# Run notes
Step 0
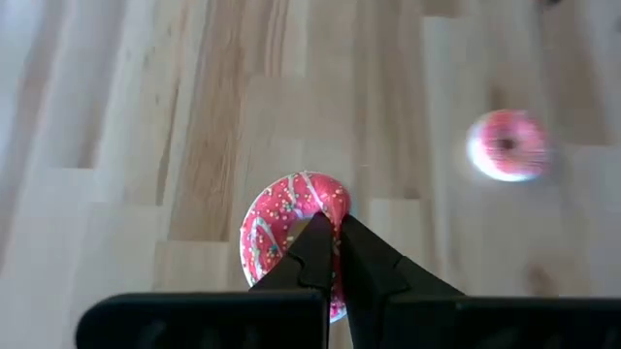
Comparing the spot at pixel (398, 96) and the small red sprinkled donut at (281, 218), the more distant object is the spot at pixel (398, 96).
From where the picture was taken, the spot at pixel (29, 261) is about 18.6 cm away.
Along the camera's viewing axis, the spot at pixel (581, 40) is 24.9 cm out.
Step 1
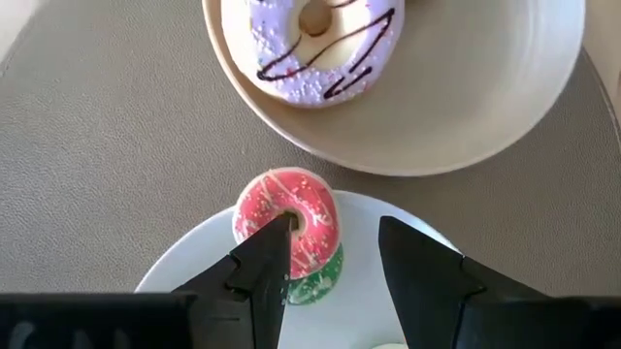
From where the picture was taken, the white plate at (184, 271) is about 15.7 cm away.
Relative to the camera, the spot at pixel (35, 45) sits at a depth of 18.0 cm.
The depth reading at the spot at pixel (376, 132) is 17.7 cm.
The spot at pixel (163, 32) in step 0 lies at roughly 23.1 cm from the camera.
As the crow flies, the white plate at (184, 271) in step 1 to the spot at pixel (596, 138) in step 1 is 25.2 cm.
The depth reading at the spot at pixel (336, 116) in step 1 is 17.6 cm.
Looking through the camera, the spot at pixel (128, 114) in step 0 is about 21.3 cm away.
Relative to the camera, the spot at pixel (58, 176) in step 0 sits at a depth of 20.0 cm.
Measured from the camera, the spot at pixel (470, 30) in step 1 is 18.9 cm away.
